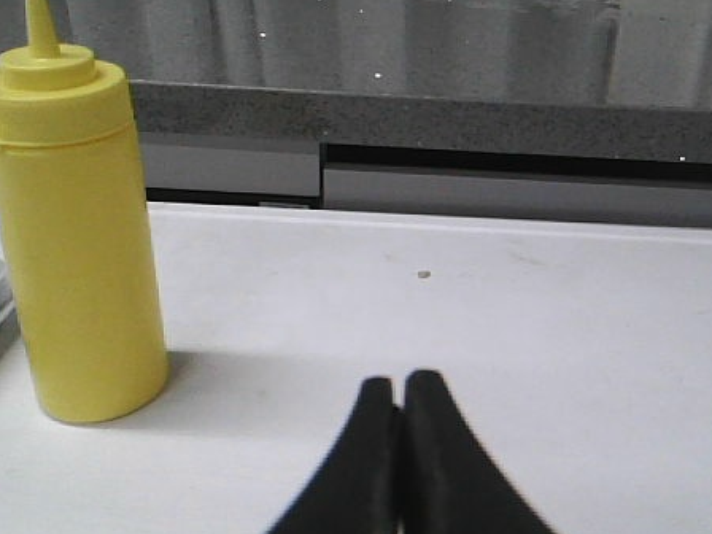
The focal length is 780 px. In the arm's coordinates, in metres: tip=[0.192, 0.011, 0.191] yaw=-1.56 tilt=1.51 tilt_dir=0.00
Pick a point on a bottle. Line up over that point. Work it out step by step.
Bottle: pixel (69, 240)
Where the gripper would land: below the picture
Gap right in the picture ≈ -0.140 m
Gap up in the picture ≈ 0.202 m
Picture right, in the arm's axes = (cos(yaw), sin(yaw)) = (cos(-1.56), sin(-1.56)) = (0.011, -1.000)
Picture up, in the arm's axes = (-sin(yaw), cos(yaw)) = (1.000, 0.011)
Move = gap right · picture right + gap up · picture up = -0.140 · (0.011, -1.000) + 0.202 · (1.000, 0.011) = (0.200, 0.142) m
Target = tip + move = (0.192, 0.011) + (0.200, 0.142) = (0.392, 0.153) m
Length of the move = √(0.200² + 0.142²) = 0.245 m
Already lined up (within 0.02 m)? 0.245 ≥ 0.02, so no
